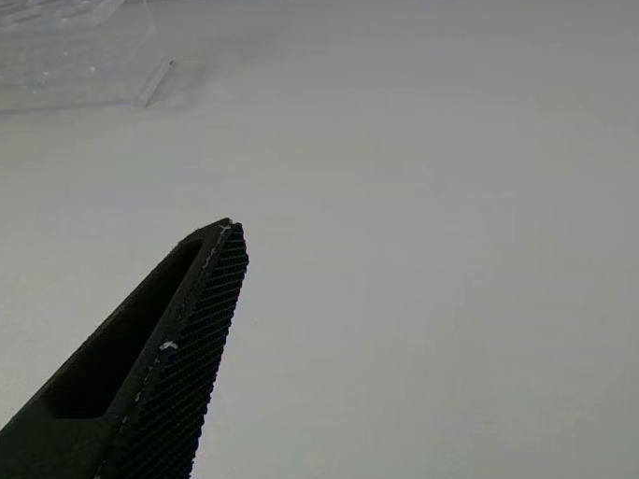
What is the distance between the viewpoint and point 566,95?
0.43m

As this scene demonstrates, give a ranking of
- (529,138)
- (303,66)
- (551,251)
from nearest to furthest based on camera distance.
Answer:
(551,251)
(529,138)
(303,66)

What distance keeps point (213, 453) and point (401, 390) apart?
83mm

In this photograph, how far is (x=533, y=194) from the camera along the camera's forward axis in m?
0.35

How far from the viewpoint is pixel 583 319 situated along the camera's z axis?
0.897 feet

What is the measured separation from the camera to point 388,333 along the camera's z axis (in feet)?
0.96

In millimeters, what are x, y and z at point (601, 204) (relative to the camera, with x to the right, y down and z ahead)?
(164, -21, 334)

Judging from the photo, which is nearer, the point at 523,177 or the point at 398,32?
the point at 523,177

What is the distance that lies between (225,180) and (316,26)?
0.863 ft

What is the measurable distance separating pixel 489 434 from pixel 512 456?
0.52 inches

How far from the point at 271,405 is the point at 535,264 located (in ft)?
0.50

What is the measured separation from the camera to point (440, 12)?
1.937ft

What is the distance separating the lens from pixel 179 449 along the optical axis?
87mm

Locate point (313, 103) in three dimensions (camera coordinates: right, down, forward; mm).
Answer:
(-3, -107, 490)

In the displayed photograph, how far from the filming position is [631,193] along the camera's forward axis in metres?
0.34

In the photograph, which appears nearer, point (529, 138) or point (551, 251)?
point (551, 251)

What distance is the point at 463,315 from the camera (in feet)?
0.95

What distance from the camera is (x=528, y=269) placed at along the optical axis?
1.003 ft

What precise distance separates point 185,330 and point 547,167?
1.081 ft

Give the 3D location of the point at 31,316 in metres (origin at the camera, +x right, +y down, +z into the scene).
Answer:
(-0.152, 0.042, 0.352)

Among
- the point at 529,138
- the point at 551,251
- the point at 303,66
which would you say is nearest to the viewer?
the point at 551,251

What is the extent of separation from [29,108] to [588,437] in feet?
1.69
